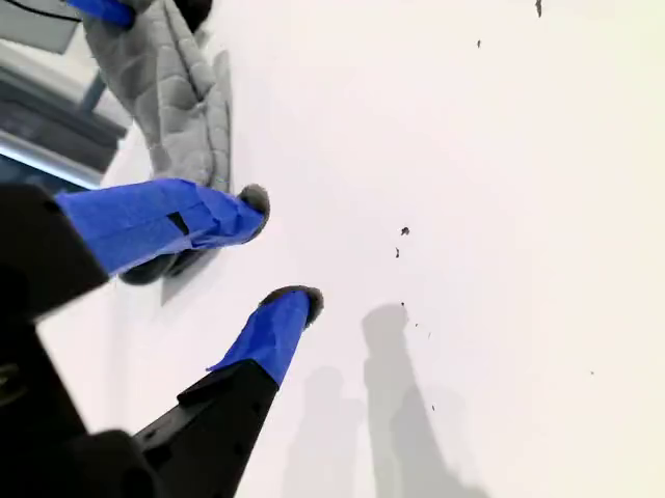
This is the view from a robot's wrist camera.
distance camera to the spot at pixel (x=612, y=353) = 4.5 inches
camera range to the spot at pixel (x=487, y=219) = 6.0 inches
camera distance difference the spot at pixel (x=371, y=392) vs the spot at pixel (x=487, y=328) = 1.0 inches
